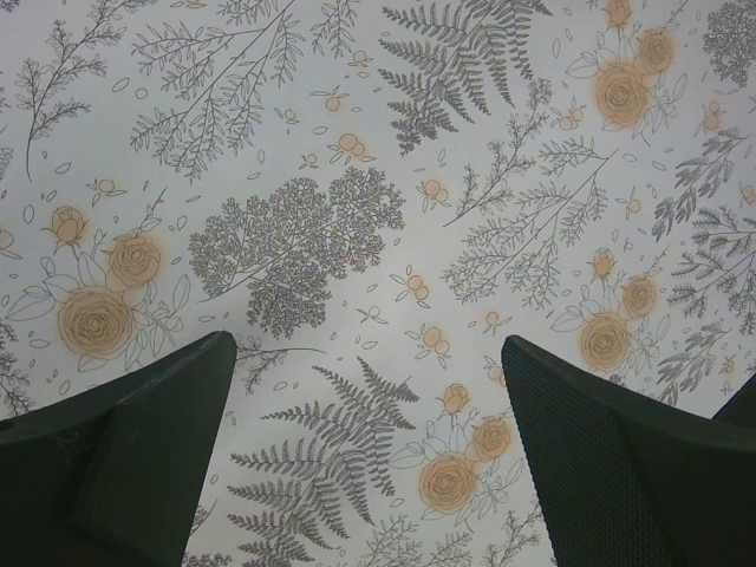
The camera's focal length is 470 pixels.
Question: Does the hand's line of travel pass the floral cloth at (x=378, y=236) at a distance of 3.2cm or less?
1) No 2) Yes
Answer: 1

Question: How far ahead of the fingertips is the floral cloth at (x=378, y=236), measured along the gripper's pointing direction?
1) 6.9cm 2) 23.2cm 3) 12.6cm
Answer: 3

